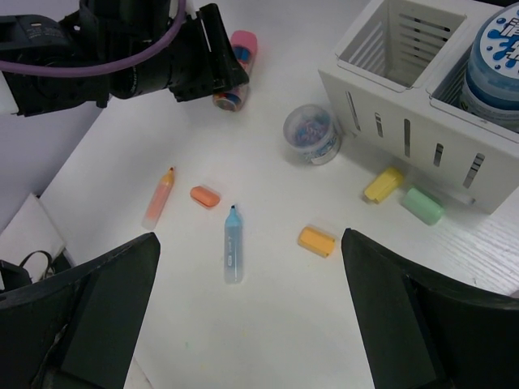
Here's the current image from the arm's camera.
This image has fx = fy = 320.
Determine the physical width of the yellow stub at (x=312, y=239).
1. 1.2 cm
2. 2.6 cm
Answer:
2
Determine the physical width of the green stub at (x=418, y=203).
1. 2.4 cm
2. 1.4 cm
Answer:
1
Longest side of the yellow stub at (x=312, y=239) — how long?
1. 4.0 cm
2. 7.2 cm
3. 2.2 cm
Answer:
1
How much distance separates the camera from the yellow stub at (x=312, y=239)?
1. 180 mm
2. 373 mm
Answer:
2
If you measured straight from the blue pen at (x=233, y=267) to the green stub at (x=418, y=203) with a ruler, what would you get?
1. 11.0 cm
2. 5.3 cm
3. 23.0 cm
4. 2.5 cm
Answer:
3
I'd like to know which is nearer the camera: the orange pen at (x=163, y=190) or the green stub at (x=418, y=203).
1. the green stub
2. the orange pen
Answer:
1
